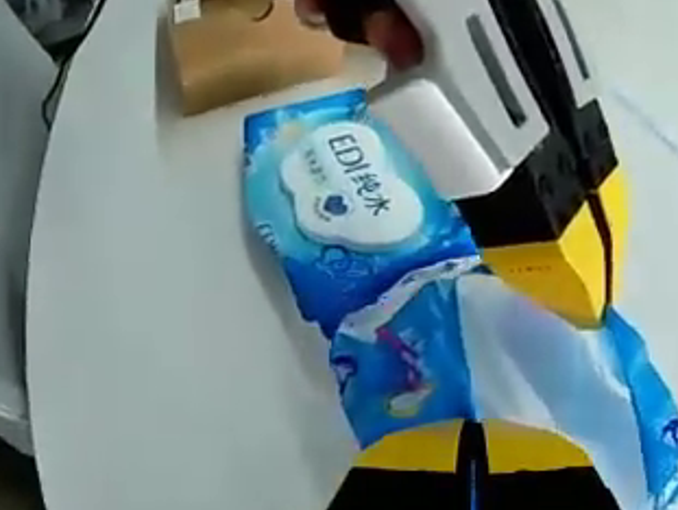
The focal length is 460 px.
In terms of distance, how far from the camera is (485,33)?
85 millimetres

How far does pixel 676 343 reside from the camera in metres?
0.23

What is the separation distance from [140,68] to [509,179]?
502 mm

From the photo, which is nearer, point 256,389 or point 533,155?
point 533,155

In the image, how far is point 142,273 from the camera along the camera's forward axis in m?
0.30

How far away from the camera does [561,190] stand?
0.10 metres

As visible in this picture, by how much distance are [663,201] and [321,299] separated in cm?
27.9

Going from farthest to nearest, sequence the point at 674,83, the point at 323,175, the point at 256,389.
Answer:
the point at 674,83 > the point at 323,175 > the point at 256,389

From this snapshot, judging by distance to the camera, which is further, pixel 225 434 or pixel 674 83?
pixel 674 83

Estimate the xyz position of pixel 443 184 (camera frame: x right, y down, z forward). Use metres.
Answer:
(0.022, -0.015, 0.096)

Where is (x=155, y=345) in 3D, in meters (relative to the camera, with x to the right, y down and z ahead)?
(-0.117, 0.056, 0.267)

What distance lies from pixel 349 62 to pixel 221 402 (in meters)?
0.34

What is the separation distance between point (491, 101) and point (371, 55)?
398 millimetres

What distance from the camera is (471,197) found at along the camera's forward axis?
0.338ft

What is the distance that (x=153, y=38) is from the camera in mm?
514

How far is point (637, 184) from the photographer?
0.31 m

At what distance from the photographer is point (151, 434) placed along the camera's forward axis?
23.4cm

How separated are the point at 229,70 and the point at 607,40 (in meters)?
0.46

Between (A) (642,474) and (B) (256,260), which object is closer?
(A) (642,474)

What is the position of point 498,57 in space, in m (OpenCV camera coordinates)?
(0.032, -0.042, 0.086)

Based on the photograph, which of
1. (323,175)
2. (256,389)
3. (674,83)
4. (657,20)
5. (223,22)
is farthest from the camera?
(657,20)

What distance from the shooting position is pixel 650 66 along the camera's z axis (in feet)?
1.41

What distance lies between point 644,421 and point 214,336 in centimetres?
22.8
